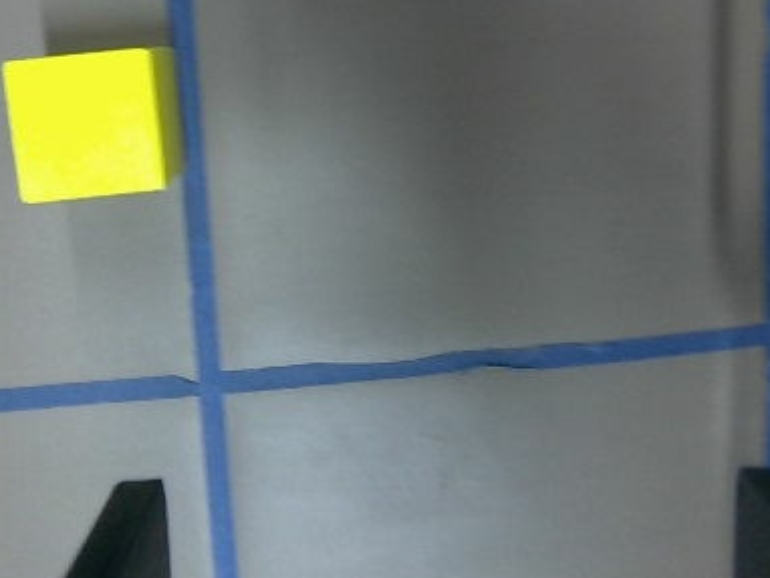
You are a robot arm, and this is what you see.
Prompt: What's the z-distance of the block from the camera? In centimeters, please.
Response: 31.9 cm

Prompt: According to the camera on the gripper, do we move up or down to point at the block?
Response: Up

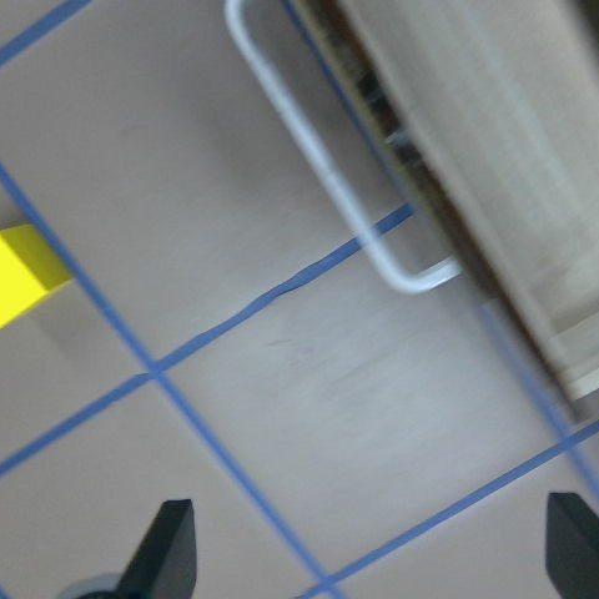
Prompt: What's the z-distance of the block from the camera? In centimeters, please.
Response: 37.7 cm

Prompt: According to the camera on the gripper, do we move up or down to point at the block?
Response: Up

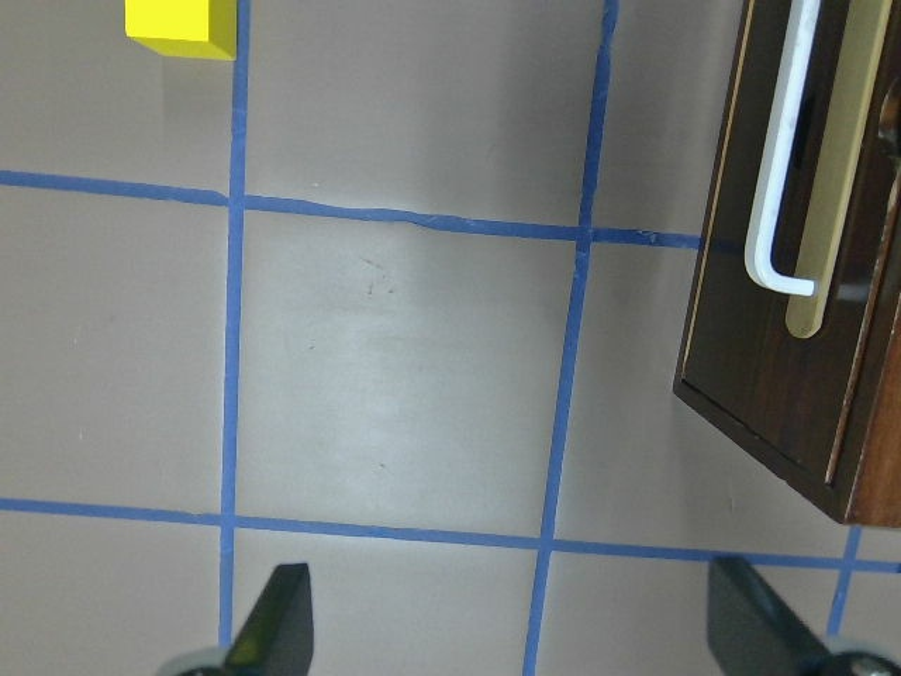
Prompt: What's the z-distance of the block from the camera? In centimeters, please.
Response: 37.5 cm

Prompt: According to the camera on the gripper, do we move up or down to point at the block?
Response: Up

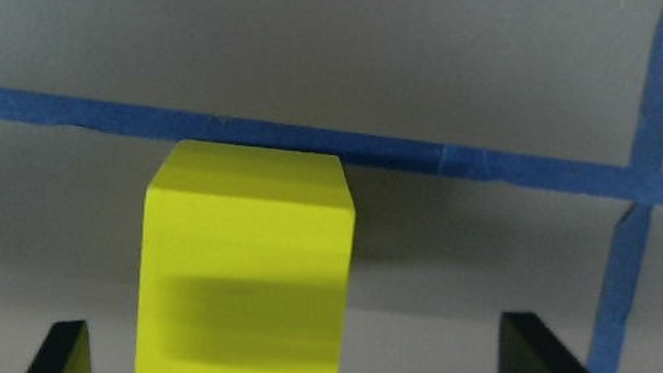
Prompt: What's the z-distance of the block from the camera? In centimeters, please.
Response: 15.9 cm

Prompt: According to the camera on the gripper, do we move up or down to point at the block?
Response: Up

